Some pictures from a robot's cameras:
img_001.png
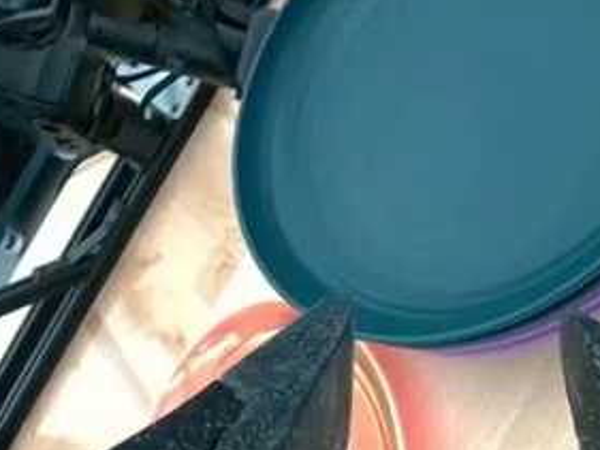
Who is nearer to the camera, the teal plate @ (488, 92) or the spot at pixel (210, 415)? the spot at pixel (210, 415)
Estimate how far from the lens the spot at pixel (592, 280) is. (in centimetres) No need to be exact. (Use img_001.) about 18 centimeters
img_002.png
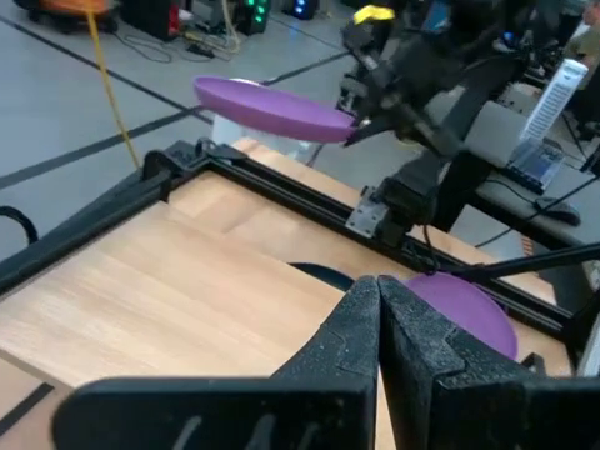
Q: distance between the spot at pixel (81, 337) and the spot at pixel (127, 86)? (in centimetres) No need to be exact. about 302 centimeters
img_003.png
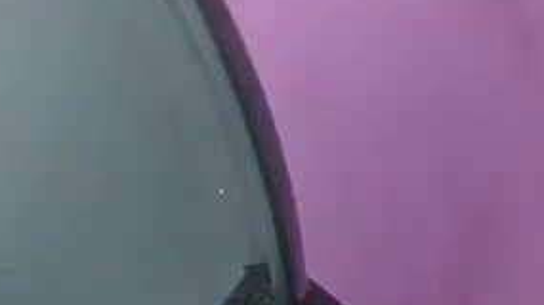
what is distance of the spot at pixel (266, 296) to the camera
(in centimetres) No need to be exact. about 9 centimeters
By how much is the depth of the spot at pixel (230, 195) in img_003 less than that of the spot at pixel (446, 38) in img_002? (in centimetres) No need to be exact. 28 centimeters
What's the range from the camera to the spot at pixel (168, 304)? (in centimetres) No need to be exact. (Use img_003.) about 13 centimeters
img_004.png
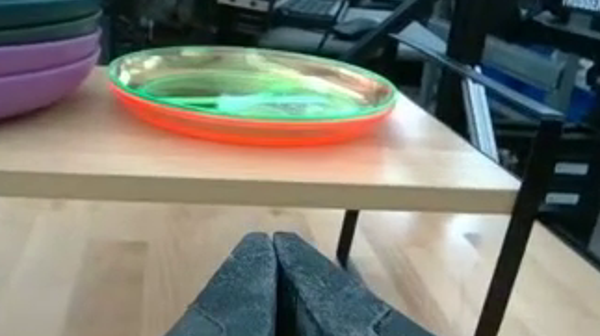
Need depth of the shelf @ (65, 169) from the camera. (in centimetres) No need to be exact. about 23 centimeters
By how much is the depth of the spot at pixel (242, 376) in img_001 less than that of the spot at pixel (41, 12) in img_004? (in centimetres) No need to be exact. 17 centimeters
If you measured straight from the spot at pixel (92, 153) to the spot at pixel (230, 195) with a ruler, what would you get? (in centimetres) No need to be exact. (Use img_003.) about 4 centimeters
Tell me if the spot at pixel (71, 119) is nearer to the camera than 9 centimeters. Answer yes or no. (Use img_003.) no
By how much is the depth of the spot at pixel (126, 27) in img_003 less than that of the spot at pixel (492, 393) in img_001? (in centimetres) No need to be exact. 12 centimeters
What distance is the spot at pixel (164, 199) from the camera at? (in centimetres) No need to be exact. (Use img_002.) about 44 centimeters
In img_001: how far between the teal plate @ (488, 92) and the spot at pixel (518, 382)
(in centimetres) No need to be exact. about 10 centimeters
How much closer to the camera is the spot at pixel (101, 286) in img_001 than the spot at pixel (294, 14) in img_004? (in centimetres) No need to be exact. 54 centimeters
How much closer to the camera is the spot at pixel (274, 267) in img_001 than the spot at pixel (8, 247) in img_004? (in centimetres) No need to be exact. 17 centimeters
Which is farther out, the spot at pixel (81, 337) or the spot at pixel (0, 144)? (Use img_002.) the spot at pixel (0, 144)
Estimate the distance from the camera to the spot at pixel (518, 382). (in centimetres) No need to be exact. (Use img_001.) about 23 centimeters
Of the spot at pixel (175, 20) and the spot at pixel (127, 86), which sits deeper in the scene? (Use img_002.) the spot at pixel (175, 20)
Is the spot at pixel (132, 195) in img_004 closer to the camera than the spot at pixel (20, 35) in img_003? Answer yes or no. no
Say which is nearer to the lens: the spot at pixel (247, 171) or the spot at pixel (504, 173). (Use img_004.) the spot at pixel (247, 171)
